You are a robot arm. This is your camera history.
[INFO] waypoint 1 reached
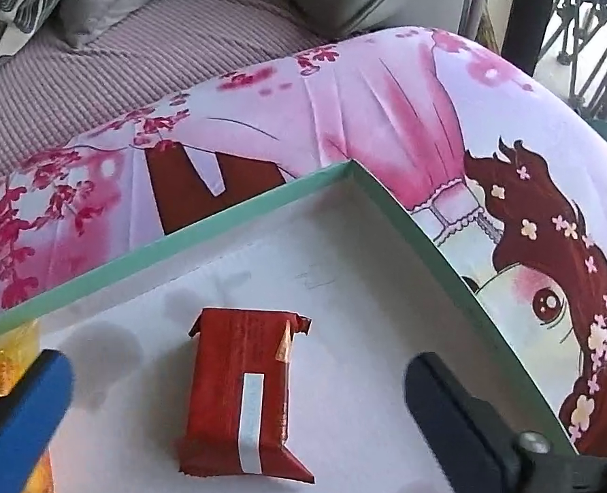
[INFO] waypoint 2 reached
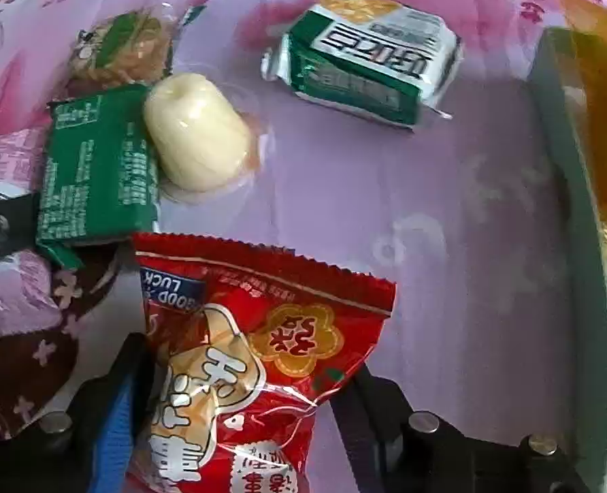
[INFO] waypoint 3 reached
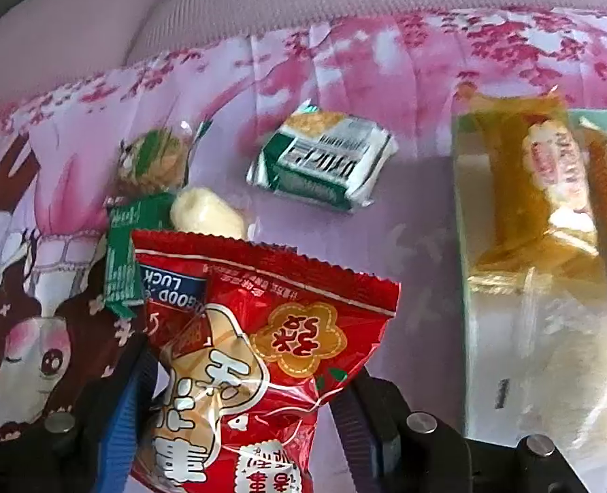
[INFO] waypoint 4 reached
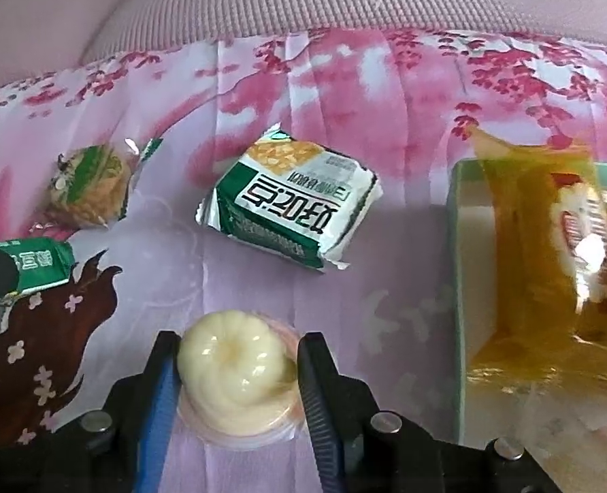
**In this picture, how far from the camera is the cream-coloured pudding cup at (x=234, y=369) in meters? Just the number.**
0.105

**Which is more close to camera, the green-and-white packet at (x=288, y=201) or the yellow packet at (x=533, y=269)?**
yellow packet

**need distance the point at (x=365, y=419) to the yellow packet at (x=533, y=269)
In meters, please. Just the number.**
0.084

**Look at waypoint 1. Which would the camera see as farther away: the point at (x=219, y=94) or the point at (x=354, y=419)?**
point at (x=219, y=94)

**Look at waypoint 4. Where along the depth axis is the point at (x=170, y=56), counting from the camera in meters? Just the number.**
0.297

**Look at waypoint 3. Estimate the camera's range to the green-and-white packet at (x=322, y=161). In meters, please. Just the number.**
0.220

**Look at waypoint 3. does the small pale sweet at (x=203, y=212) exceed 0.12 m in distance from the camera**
yes

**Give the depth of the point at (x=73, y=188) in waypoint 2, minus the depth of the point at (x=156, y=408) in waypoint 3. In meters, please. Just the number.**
0.037

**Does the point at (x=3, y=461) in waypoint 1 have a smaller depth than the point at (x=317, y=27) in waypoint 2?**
yes

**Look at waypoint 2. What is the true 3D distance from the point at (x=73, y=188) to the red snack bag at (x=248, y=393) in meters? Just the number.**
0.096

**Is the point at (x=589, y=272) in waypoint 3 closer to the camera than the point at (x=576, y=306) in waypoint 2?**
no

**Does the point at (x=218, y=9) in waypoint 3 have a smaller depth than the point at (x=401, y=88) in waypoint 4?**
no

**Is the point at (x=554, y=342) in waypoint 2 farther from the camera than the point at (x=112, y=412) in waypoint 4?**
yes

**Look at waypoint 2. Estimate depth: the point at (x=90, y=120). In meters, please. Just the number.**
0.142

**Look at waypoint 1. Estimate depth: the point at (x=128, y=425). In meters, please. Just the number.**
0.178

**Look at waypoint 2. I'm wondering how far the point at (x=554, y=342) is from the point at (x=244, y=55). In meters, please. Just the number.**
0.174

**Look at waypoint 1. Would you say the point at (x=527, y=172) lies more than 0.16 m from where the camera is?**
yes

